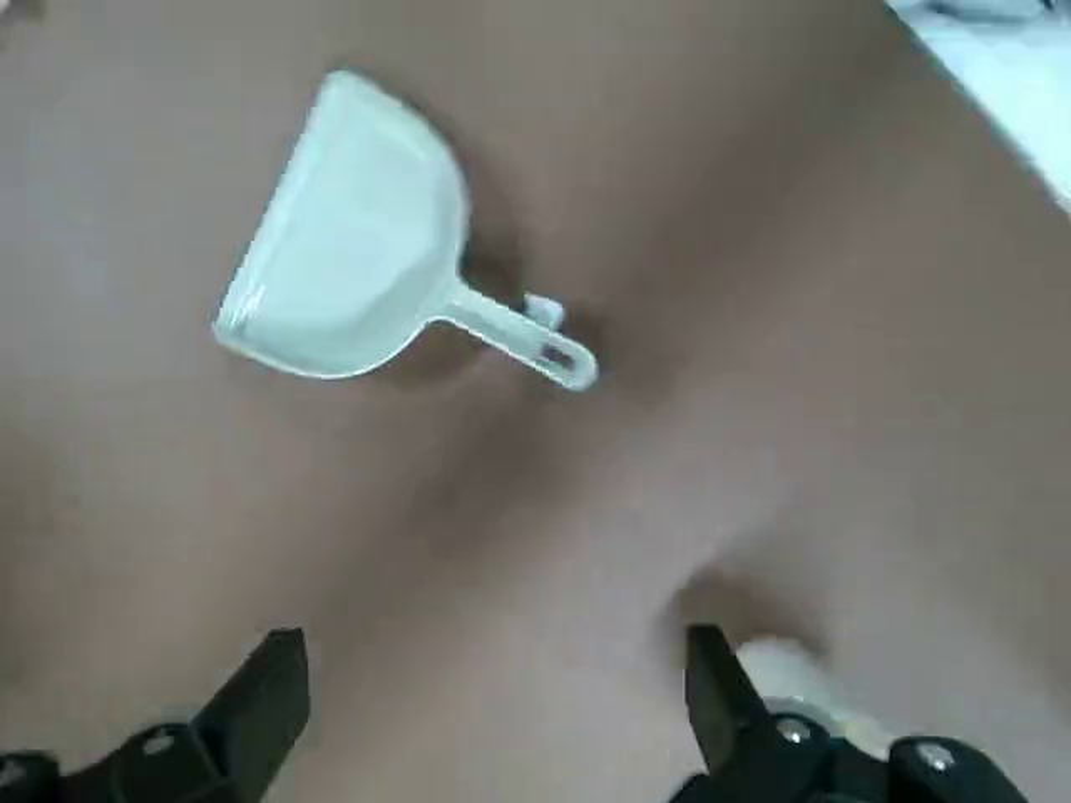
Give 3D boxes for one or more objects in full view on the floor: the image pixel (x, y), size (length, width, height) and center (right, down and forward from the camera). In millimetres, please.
- white dustpan: [358, 246]; [287, 237, 76]; [-89, -90, 499] mm

